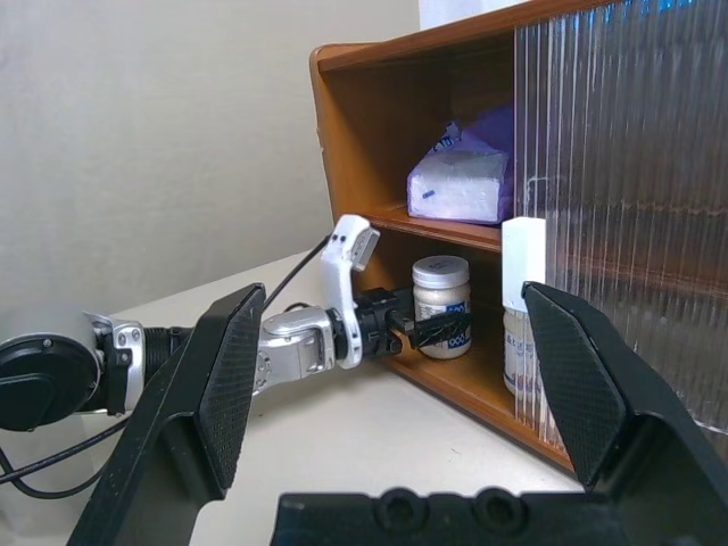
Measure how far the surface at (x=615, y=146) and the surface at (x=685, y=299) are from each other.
Around 3 inches.
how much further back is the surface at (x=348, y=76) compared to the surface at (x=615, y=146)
Around 6 inches.
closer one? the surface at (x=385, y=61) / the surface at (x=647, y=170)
The surface at (x=647, y=170).
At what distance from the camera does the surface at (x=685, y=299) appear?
Around 8 inches.
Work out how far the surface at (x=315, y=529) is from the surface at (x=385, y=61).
Around 14 inches.
